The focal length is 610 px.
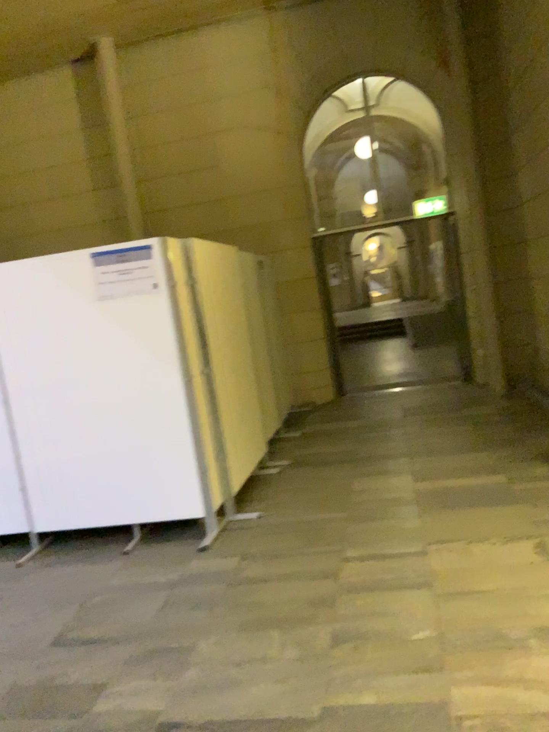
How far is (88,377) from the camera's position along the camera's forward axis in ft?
12.9

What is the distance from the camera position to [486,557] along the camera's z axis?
3057 mm

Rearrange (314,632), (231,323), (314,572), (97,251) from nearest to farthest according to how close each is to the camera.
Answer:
1. (314,632)
2. (314,572)
3. (97,251)
4. (231,323)

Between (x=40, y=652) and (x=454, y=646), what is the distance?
1.85 metres

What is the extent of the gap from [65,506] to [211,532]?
3.38ft

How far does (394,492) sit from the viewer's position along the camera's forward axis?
4.18m

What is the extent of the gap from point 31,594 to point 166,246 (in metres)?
2.20

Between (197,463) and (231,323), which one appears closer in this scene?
(197,463)

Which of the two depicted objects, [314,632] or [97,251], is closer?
[314,632]

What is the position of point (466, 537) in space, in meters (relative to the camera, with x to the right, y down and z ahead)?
(1.05, 0.97, 3.31)

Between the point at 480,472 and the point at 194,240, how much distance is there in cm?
261

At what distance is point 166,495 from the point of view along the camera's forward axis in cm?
397

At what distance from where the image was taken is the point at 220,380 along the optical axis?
435cm

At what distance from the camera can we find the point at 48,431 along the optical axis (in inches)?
159

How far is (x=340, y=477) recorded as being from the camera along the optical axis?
468 cm

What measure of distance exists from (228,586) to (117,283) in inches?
75.7

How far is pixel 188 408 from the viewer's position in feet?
12.8

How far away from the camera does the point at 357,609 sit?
2.77 metres

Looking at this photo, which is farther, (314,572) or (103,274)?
(103,274)

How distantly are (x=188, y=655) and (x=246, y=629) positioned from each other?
0.91 feet

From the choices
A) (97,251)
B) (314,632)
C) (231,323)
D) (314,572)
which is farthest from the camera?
(231,323)

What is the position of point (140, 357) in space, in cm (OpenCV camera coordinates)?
(-84, 0, 387)

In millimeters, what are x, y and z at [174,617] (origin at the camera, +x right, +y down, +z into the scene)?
(-478, 1257, 2957)
